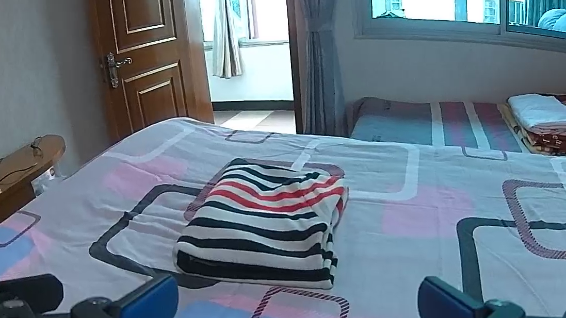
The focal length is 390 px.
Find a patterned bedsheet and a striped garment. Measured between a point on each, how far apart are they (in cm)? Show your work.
Patterned bedsheet: pixel (543, 233), depth ≈ 53.7 cm
Striped garment: pixel (265, 221), depth ≈ 55.4 cm
Gap in the image plane ≈ 44.6 cm
Depth gap = 55.4 − 53.7 = 1.7 cm
Straight-line distance = √(gap in the image plane² + depth gap²) = √(44.6² + 1.7²) = 44.6 cm
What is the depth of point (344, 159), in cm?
82.0
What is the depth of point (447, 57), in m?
2.037
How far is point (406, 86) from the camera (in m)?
2.170
